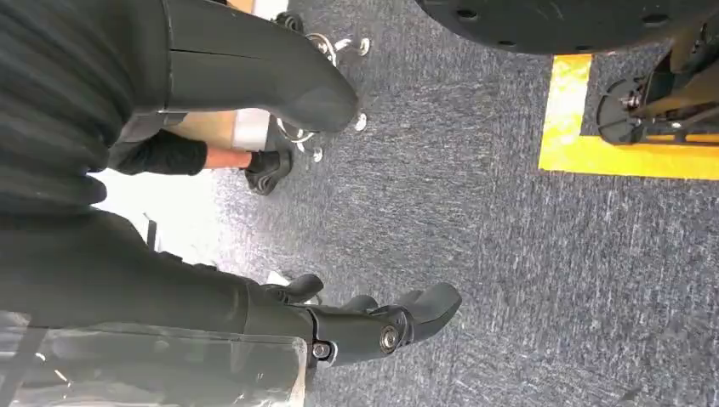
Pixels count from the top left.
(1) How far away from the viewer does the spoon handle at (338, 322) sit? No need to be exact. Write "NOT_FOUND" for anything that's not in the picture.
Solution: NOT_FOUND
(2) What depth does the camera see the surface at (569, 100) at? No need to be exact.
Solution: 66 centimetres
(3) Find the grey carpet and give the pixel. Write "NOT_FOUND" for anything that's not in the picture.
Solution: (510, 253)
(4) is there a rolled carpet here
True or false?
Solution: false
